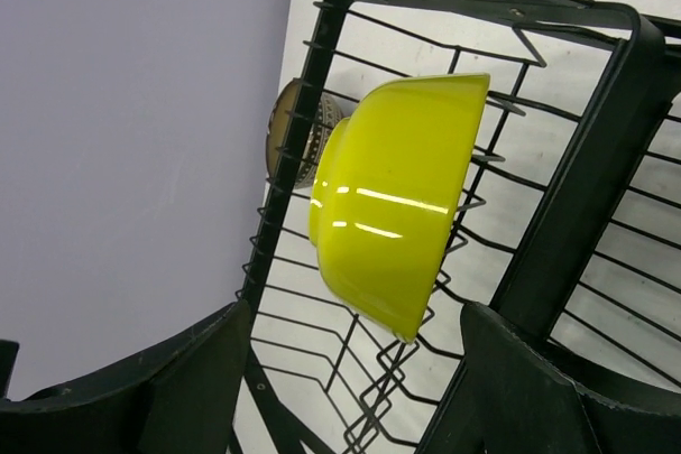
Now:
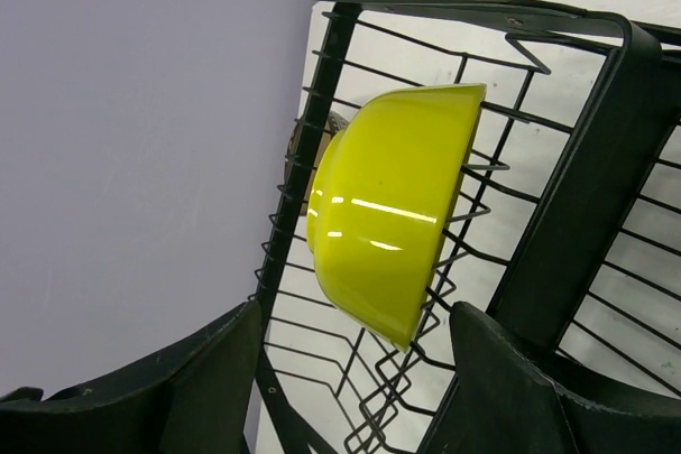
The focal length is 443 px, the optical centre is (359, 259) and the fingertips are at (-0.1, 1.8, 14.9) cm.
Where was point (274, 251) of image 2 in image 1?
[262, 245]
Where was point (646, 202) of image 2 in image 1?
[635, 193]
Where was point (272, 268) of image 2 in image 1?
[260, 262]
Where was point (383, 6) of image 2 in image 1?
out of view
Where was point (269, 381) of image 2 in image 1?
[258, 377]
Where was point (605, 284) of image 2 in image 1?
[595, 273]
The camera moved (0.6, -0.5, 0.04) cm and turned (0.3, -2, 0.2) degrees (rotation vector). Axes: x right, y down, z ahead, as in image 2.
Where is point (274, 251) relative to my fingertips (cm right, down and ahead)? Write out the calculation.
Match in image 1: (262, 245)
Lens distortion: small
With the camera's turn undone = (262, 245) rotated by (-0.3, 2, -0.2) degrees = (278, 248)
Disparity in x = 278 - 274 = 4 px, too small to triangulate
Depth by eye ≈ 31.6 cm
Right of the camera = (x - centre x) · depth / focal length = (274 - 359) · 31.6 / 443 = -6.1 cm
Down from the camera = (y - centre y) · depth / focal length = (251 - 259) · 31.6 / 443 = -0.6 cm
From the fingertips = (right, down, depth) - fingertips = (-6.1, -0.6, 31.6) - (-0.1, 1.8, 14.9) = (-6.0, -2.4, 16.7) cm
If I closed now, would that point be between the fingertips? no
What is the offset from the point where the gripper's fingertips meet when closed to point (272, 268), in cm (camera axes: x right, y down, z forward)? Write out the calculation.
Match in image 1: (260, 262)
Lens distortion: small
With the camera's turn undone = (260, 262) rotated by (-0.3, 2, -0.2) degrees = (276, 265)
Disparity in x = 276 - 272 = 4 px, too small to triangulate
Depth by eye ≈ 31.9 cm
Right of the camera = (x - centre x) · depth / focal length = (272 - 359) · 31.9 / 443 = -6.3 cm
Down from the camera = (y - centre y) · depth / focal length = (268 - 259) · 31.9 / 443 = 0.6 cm
From the fingertips = (right, down, depth) - fingertips = (-6.3, 0.6, 31.9) - (-0.1, 1.8, 14.9) = (-6.2, -1.2, 17.0) cm
If I closed now, would that point be between the fingertips? no
